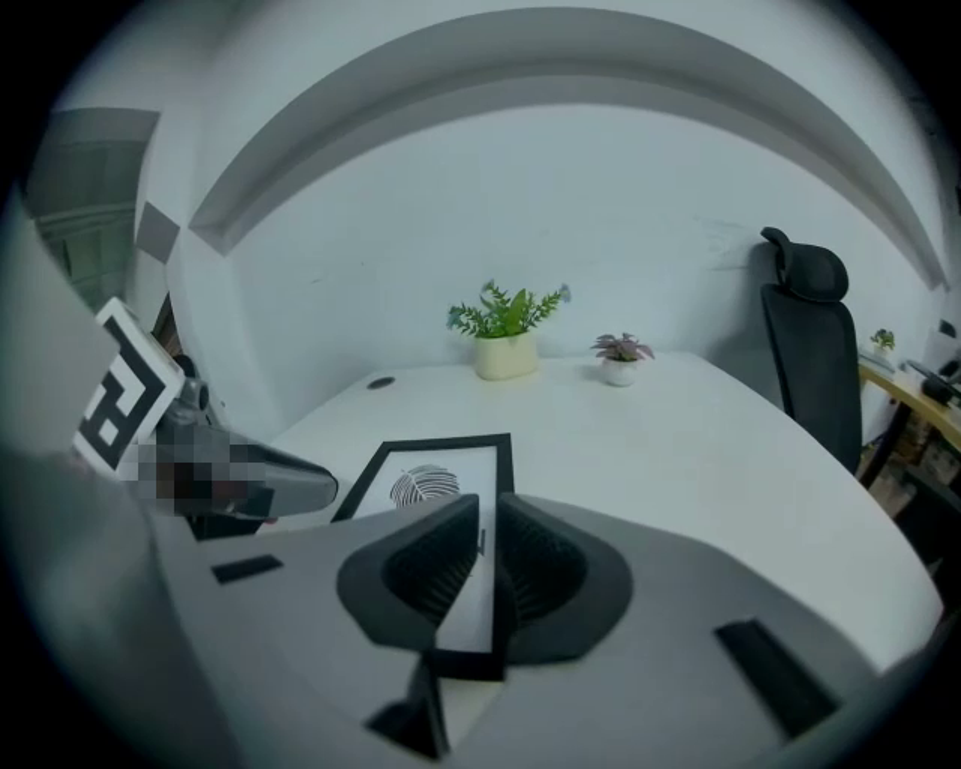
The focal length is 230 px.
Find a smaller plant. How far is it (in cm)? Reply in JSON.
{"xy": [625, 350], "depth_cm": 30.5}
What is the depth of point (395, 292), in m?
0.512
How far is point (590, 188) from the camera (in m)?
0.356
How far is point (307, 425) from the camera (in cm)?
35.0
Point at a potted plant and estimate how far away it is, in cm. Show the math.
Location: (505, 350)
Endpoints: (506, 377), (509, 294)
Apparent size = sqrt((509 - 506)**2 + (377 - 294)**2) = 83 px
True size ~ 15.8 cm
Distance from the camera = focal length * true size / apparent size = 230 * 15.8 / 83 = 43.8 cm
